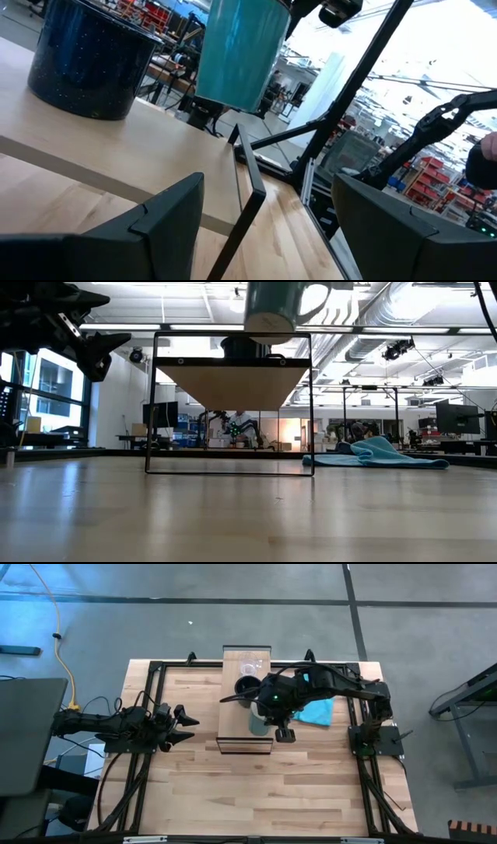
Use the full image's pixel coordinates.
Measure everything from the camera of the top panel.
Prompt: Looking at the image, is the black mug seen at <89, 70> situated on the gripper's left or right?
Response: Left

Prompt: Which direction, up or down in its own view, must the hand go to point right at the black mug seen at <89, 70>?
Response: Up

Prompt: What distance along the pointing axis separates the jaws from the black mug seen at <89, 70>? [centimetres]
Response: About 12.3 cm

